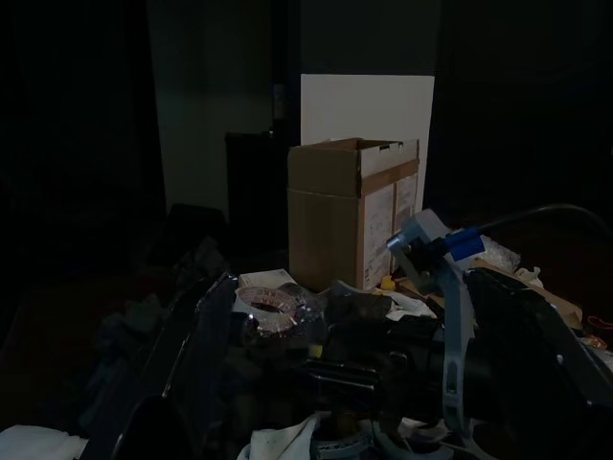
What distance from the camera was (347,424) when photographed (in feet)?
1.00

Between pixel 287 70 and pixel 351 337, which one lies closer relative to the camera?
pixel 351 337

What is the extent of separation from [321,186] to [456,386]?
1.144 ft

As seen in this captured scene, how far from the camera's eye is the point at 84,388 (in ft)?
1.12

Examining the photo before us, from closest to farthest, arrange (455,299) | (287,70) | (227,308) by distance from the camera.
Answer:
(227,308) < (455,299) < (287,70)

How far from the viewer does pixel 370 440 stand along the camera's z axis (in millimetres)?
302

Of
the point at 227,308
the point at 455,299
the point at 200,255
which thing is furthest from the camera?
the point at 200,255

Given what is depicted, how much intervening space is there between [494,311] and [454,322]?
0.17 metres

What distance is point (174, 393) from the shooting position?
6.8 centimetres

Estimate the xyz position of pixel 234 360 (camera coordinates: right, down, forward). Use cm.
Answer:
(-6.4, 10.4, 30.9)

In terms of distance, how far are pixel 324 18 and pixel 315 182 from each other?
517 millimetres

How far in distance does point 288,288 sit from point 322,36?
61.0 cm

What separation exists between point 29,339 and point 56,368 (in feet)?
0.26

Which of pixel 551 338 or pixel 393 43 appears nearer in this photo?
pixel 551 338

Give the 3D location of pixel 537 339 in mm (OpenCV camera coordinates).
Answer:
(43, 21, 76)

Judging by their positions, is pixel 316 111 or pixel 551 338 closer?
pixel 551 338

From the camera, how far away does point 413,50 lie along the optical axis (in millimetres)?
913

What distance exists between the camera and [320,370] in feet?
0.89

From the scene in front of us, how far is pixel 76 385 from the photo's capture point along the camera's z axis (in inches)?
13.94

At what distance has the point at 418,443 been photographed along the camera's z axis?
0.982 ft

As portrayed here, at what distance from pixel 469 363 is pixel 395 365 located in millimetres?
50

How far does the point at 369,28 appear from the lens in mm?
886

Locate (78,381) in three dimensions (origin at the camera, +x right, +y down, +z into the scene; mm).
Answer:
(-221, 141, 359)
